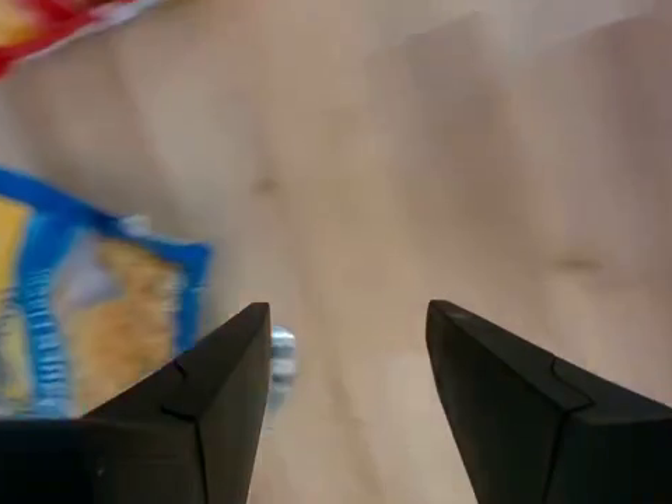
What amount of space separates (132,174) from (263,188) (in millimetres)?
64

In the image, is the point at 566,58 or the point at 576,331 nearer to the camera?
the point at 566,58

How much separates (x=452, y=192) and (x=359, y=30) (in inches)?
2.64

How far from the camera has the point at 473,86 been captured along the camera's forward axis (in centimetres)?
15.8

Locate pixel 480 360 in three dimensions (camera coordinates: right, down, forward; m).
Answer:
(0.027, 0.021, 0.088)

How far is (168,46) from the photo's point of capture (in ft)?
0.60

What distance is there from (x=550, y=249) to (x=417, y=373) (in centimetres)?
7.1

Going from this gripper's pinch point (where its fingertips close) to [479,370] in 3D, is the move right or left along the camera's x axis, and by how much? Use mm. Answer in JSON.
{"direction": "right", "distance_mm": 22}

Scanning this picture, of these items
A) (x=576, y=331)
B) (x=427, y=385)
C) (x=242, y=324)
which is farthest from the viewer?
(x=427, y=385)

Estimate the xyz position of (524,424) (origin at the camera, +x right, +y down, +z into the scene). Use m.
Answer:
(0.030, 0.028, 0.075)

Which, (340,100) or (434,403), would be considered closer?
(340,100)

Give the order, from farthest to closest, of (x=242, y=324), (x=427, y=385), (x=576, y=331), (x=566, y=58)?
1. (x=427, y=385)
2. (x=576, y=331)
3. (x=566, y=58)
4. (x=242, y=324)

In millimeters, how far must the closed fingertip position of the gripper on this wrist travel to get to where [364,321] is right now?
82

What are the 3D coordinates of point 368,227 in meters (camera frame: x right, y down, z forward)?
(0.013, -0.010, 0.180)

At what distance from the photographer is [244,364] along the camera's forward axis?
0.08 metres

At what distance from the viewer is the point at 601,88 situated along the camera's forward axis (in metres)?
0.15

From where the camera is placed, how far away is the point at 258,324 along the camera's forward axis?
0.09 meters

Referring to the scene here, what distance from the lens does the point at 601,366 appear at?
0.17 m

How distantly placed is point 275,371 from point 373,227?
8.2 centimetres

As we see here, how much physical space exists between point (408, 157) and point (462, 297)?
0.06 metres

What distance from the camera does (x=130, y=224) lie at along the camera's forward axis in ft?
0.64

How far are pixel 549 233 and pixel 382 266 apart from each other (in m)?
0.06

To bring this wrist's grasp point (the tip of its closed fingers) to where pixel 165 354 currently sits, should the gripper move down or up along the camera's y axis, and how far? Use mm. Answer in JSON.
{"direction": "down", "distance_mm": 22}

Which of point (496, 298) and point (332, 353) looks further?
point (332, 353)

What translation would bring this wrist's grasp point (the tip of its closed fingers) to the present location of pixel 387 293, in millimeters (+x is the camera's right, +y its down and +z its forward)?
(15, -2, 75)

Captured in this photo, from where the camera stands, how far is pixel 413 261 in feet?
0.59

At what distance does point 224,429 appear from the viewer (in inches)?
2.72
